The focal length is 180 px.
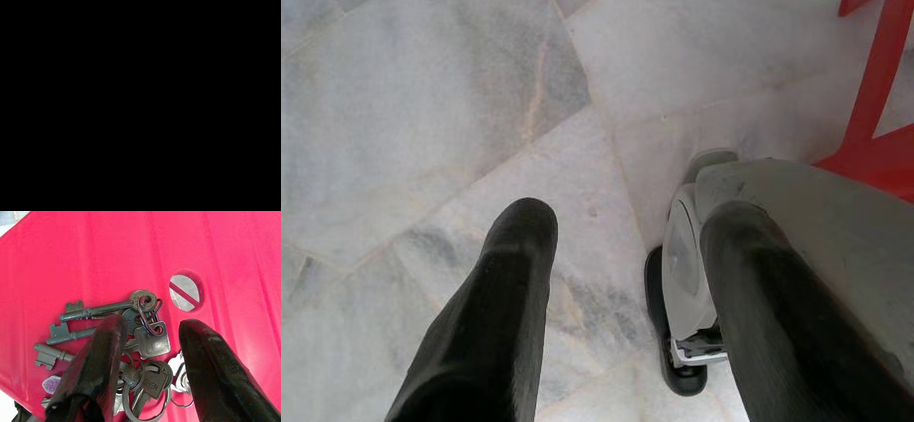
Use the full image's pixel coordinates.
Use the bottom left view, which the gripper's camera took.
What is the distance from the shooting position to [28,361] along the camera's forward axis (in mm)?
119

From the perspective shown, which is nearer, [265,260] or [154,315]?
[154,315]

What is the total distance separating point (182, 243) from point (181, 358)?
0.302ft

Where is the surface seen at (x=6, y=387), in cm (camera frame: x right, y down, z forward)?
(-8.7, 4.7, 11.5)

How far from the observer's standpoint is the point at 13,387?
0.116 metres

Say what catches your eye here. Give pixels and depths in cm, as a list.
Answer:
- red plastic stool (272, 277): 15.2 cm

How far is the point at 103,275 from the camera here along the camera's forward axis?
0.134 meters

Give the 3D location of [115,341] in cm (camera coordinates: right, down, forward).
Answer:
(-1.0, 1.0, 7.0)

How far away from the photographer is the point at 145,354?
120 millimetres

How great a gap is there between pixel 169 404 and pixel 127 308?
0.074m

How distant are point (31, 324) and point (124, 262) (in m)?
0.081

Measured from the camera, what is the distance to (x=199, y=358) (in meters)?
0.072

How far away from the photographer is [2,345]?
0.385 feet

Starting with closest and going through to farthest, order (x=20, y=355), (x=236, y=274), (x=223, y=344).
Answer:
1. (x=223, y=344)
2. (x=20, y=355)
3. (x=236, y=274)

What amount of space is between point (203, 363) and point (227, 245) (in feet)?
0.410

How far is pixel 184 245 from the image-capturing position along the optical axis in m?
0.145

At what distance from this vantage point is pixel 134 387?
0.359ft

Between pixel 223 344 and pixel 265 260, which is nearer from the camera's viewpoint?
pixel 223 344
